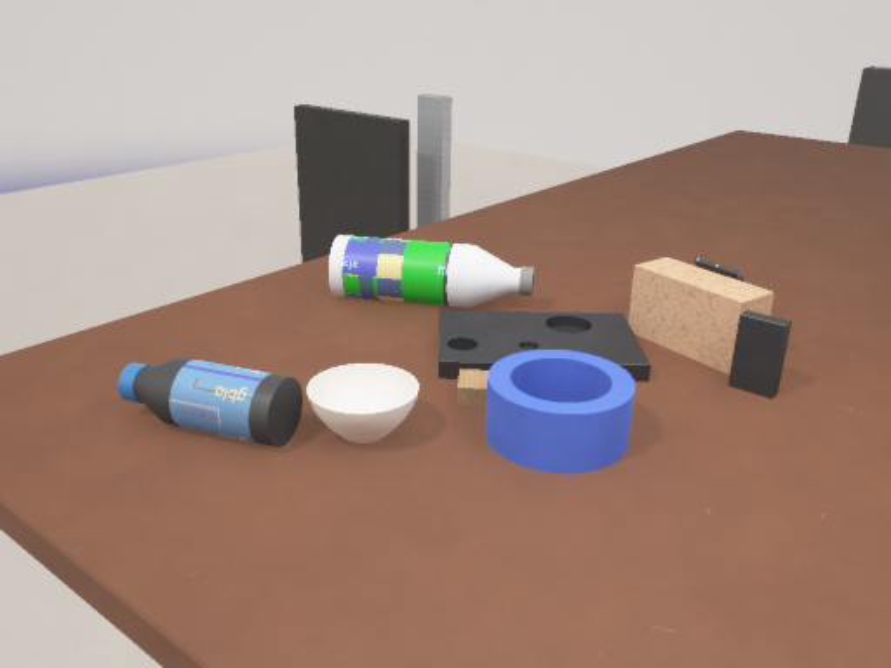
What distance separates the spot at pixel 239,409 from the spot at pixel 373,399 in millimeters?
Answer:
111
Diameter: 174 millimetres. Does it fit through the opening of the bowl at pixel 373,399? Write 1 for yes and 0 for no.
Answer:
0
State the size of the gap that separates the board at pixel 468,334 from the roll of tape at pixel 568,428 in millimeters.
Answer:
41
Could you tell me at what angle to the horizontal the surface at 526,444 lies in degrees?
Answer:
90
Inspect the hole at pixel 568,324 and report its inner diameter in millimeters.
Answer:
45
